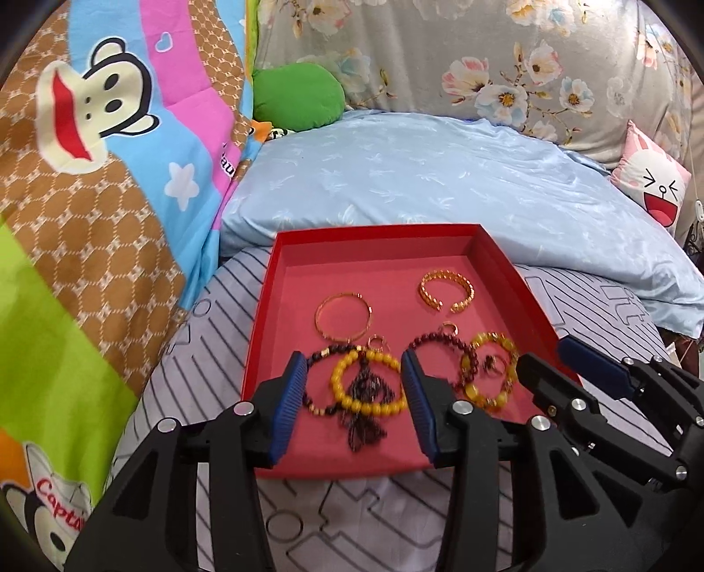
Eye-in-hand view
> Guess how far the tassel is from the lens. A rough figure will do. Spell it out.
Eighteen centimetres
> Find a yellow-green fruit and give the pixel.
No yellow-green fruit in this image
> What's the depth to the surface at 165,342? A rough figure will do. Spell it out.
Twenty-four centimetres
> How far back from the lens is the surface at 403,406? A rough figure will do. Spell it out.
Eighteen centimetres
